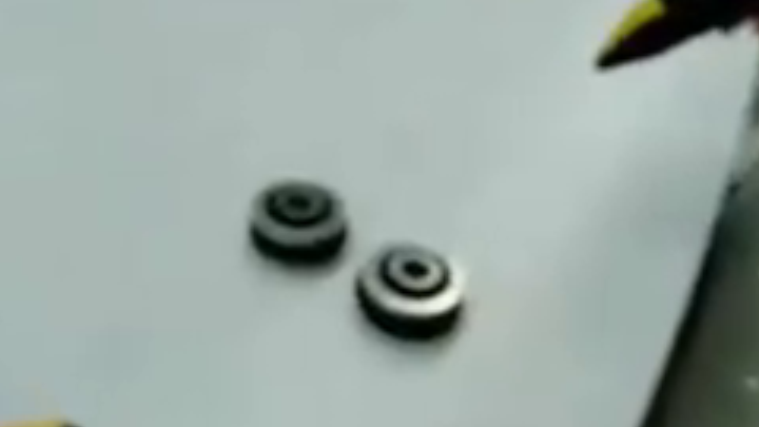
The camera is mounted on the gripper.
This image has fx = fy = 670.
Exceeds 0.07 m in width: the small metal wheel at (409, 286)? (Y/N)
N.
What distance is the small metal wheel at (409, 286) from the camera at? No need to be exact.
Around 25 cm.
